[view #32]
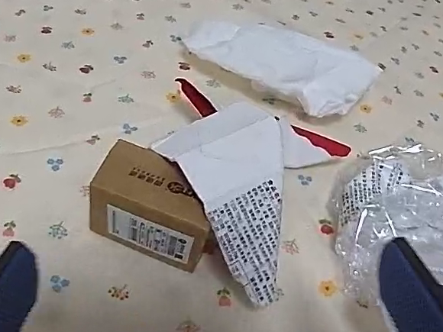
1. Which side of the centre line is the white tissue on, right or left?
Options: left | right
right
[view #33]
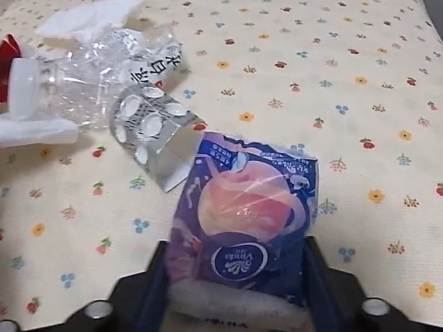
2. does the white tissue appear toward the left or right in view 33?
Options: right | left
left
